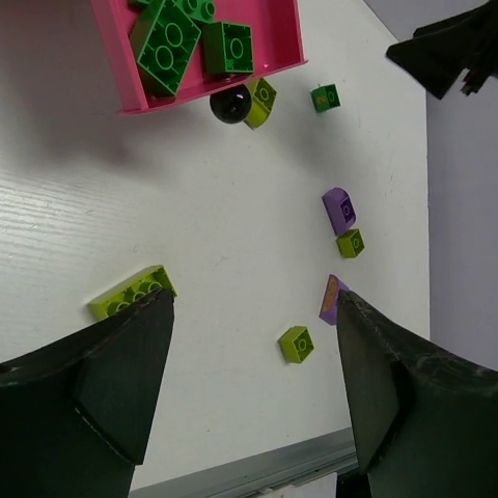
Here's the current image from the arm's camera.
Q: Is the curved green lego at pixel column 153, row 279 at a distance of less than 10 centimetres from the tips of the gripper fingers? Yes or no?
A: No.
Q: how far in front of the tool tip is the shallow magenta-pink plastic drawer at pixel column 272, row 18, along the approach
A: The shallow magenta-pink plastic drawer at pixel column 272, row 18 lies ahead of the gripper tips, along the gripper axis, by 0.273 metres.
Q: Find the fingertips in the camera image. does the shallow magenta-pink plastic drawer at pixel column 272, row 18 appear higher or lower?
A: In the camera image, the shallow magenta-pink plastic drawer at pixel column 272, row 18 appears higher than the fingertips.
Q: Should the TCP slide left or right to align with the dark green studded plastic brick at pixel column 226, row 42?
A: In this image, the dark green studded plastic brick at pixel column 226, row 42 sits on the gripper's left.
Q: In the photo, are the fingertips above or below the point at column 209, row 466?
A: The fingertips appear above the point at column 209, row 466 in the photo.
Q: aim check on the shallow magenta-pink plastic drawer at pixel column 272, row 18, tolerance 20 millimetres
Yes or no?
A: Yes.
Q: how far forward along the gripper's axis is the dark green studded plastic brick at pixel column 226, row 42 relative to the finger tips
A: The gripper's remaining advance to be level with the dark green studded plastic brick at pixel column 226, row 42 is 0.210 metres.
